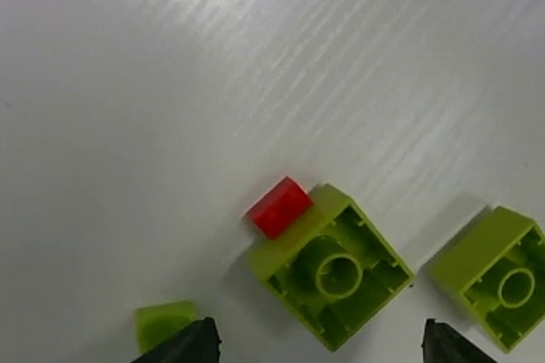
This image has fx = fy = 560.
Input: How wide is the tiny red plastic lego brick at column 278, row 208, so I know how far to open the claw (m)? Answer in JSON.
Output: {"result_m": 0.010}
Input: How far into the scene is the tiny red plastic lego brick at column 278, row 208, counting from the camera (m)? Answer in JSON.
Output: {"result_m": 0.154}
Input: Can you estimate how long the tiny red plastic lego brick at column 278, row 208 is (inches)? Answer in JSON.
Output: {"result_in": 0.6}
